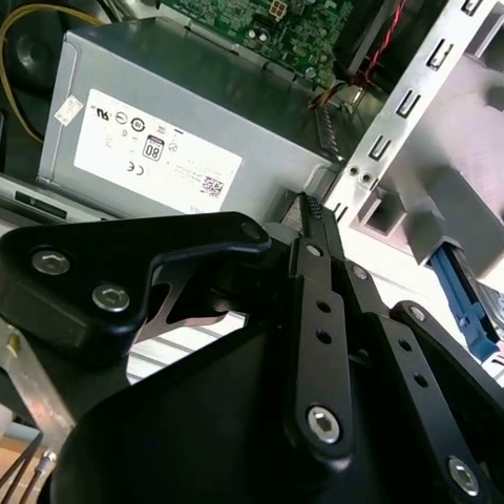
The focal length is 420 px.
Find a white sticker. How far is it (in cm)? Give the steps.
Location: (131, 149)
Edges: (82, 126), (227, 192)
Apparent span = sqrt((227 - 82)^2 + (192 - 126)^2) = 159 px
Actual span ≈ 7.7 cm
Distance = focal length * actual span / apparent span = 420 * 7.7 / 159 = 20.3 cm
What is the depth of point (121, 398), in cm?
6.4
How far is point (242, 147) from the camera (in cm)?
20.5
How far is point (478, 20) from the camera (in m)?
0.158
